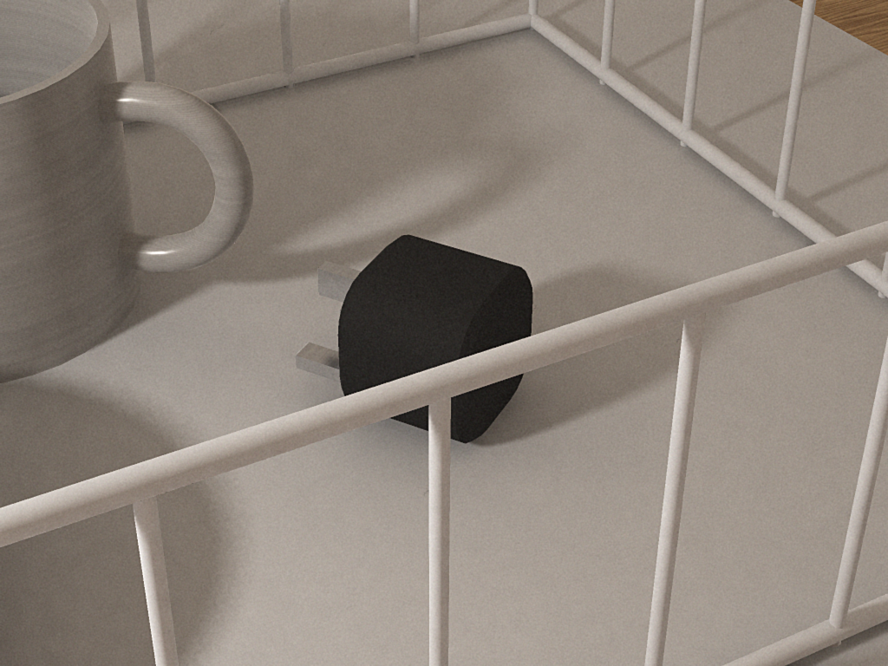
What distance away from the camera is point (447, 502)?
26.2cm

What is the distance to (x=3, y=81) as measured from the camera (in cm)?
45.9

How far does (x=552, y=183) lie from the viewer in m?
0.500

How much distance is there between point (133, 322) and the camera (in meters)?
0.440

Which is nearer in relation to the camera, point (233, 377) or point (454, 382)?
point (454, 382)

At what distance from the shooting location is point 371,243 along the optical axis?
0.472 meters

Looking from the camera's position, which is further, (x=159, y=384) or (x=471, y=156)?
(x=471, y=156)

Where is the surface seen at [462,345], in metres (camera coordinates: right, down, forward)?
(0.004, 0.003, 0.375)

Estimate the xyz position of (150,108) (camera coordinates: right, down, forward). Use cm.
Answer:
(-7.2, -5.5, 40.1)

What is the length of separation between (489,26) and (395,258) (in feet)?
0.671

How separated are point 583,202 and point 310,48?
0.135 metres

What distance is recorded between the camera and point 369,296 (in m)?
0.385

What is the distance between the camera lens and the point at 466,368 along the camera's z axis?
248 mm

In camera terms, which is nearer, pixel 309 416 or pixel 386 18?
pixel 309 416

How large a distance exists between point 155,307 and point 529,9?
8.11 inches

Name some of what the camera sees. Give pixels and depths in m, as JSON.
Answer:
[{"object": "mug", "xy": [86, 185], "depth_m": 0.407}]

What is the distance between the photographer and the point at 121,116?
404mm

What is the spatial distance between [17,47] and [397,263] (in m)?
0.137
